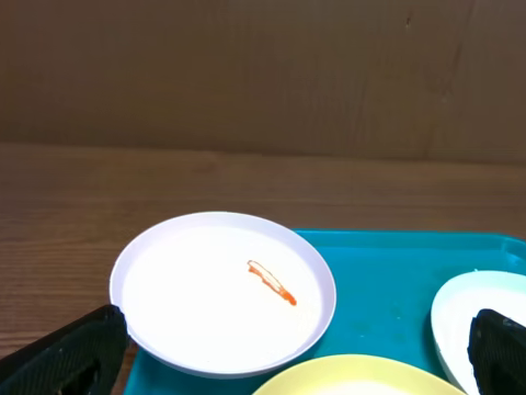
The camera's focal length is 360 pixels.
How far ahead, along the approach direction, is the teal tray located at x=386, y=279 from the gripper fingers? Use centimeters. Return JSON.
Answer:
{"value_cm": 21.6}
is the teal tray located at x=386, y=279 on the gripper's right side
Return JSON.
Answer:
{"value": true}
